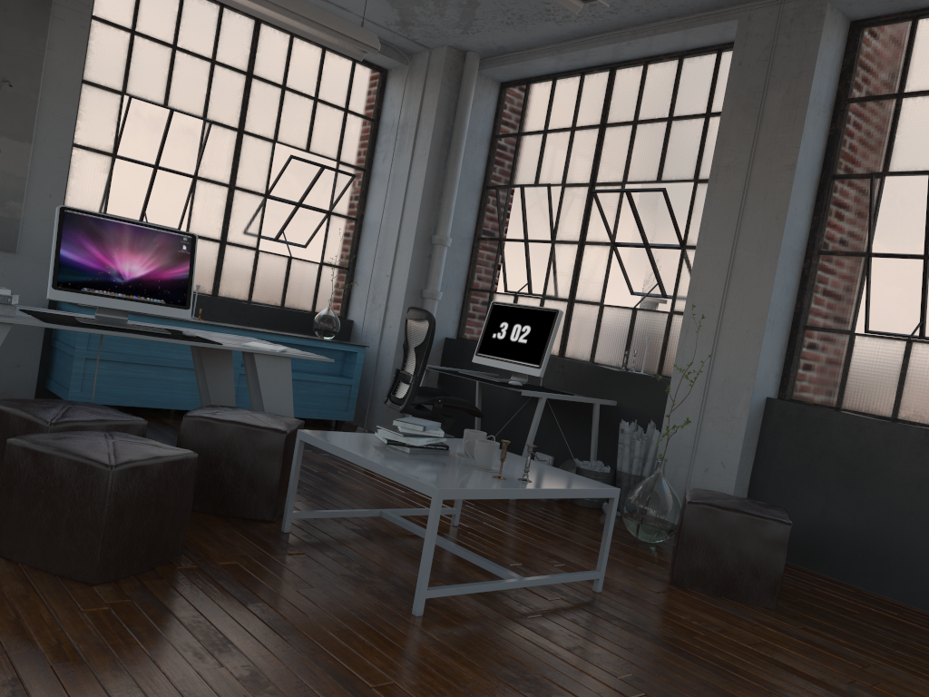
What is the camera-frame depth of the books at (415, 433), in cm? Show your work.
Edge pixels: (378, 430), (444, 431)
Real size parallel to the image plane ≈ 28.1 cm
Size in pixels = √((444 − 378)² + (431 − 430)²) = 66 px
Focal length ≈ 800 px
Depth = focal length × real size ÷ size in pixels = 800 × 28.1 ÷ 66 = 340.6 cm
